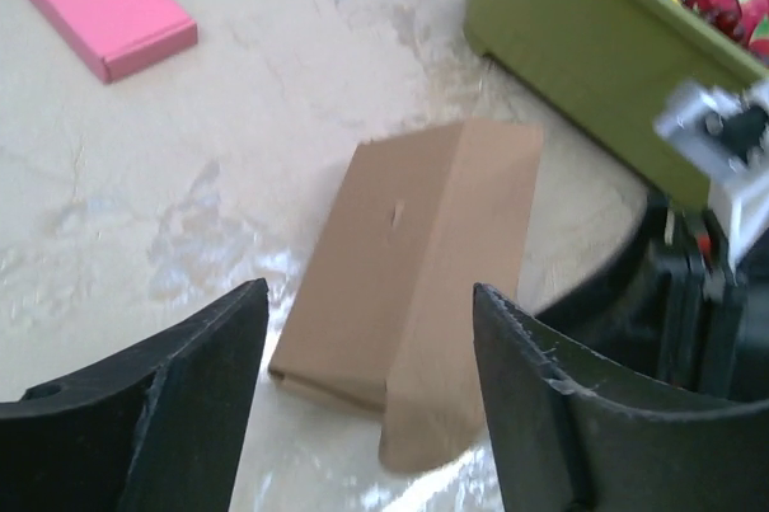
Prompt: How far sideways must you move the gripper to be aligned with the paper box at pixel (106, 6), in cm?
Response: Something like 22.5 centimetres left.

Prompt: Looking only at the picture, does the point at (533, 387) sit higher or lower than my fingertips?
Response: The point at (533, 387) is lower in the picture.

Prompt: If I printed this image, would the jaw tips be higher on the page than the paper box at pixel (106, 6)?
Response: No.

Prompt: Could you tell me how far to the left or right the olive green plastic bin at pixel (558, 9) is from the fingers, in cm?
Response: Should be 14.5 centimetres right.

